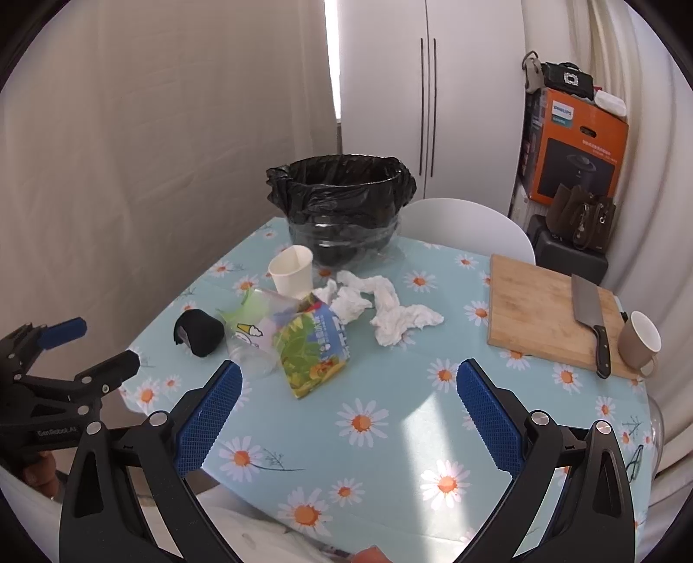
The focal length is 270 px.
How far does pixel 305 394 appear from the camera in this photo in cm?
33.1

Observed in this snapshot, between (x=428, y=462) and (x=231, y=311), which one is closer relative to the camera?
(x=428, y=462)

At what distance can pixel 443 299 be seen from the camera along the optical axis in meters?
0.45

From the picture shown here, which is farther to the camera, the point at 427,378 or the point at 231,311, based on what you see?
the point at 231,311

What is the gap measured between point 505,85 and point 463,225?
0.96 m

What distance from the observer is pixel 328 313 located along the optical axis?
299mm

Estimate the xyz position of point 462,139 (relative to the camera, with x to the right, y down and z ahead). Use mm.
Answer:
(595, -757, 1115)

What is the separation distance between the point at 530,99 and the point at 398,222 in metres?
1.18

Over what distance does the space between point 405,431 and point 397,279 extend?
289 millimetres

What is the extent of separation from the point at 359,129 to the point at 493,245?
3.622ft

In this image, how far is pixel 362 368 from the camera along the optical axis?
360 mm

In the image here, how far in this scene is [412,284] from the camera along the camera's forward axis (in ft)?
1.60

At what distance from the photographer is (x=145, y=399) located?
31.0cm

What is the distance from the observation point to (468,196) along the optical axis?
50.96 inches

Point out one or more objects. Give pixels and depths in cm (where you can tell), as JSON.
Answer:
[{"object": "cutting board", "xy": [542, 312], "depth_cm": 38.6}, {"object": "snack bag", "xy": [314, 351], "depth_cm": 30.6}, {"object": "mug", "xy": [639, 342]}, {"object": "cleaver", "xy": [589, 312]}]

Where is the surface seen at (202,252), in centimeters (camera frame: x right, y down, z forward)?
(-46.0, -11.3, 76.5)

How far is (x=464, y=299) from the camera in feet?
1.47

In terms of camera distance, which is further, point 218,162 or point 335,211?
point 218,162
